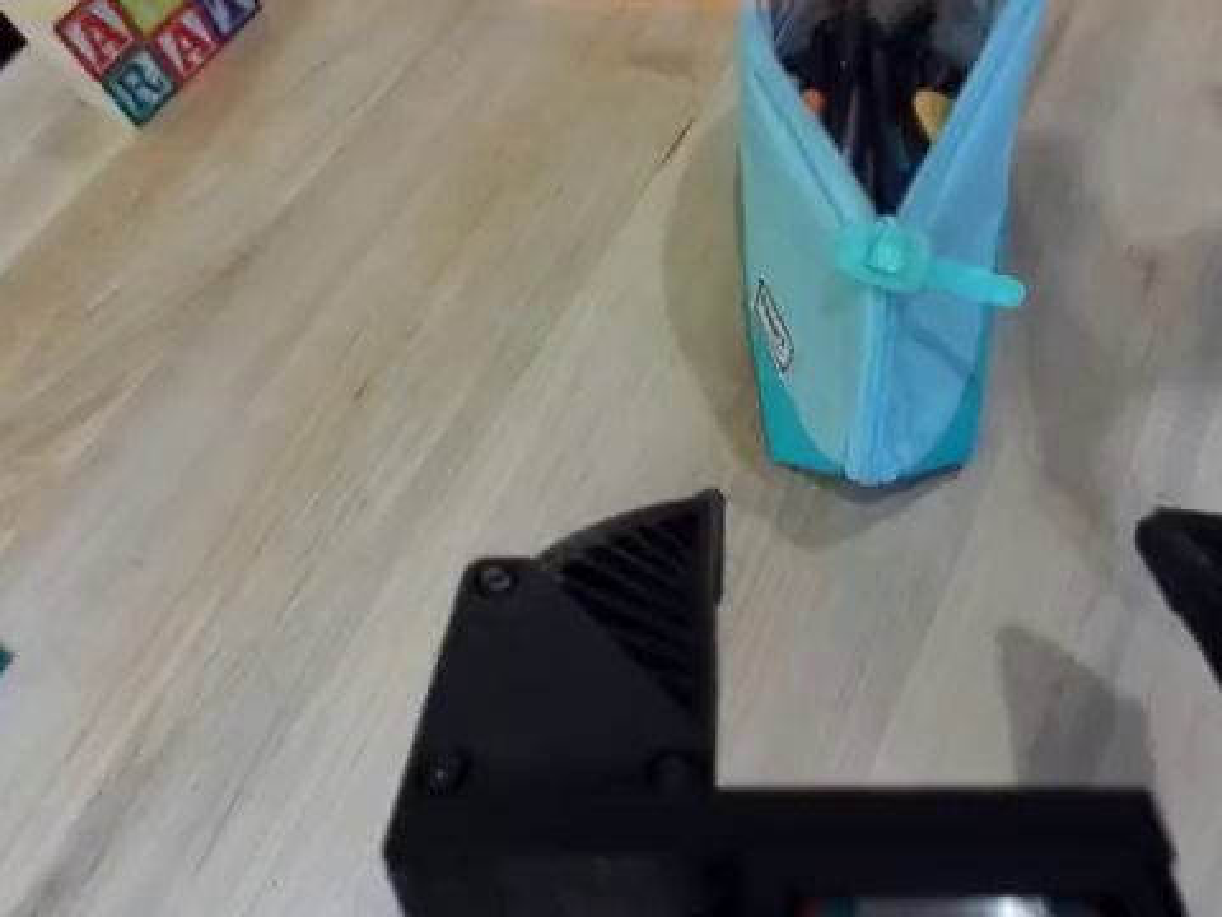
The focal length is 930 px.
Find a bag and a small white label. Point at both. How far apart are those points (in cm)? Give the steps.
Bag: at (877, 291), depth ~ 27.8 cm
Small white label: at (780, 345), depth ~ 33.4 cm
Difference across the image ~ 2.7 cm
Depth difference = 33.4 - 27.8 = 5.6 cm
Straight-line distance = sqrt(difference across the image**2 + depth difference**2) = sqrt(2.7**2 + 5.6**2) = 6.2 cm
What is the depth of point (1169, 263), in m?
0.394
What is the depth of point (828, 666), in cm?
32.1
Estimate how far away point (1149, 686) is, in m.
0.316
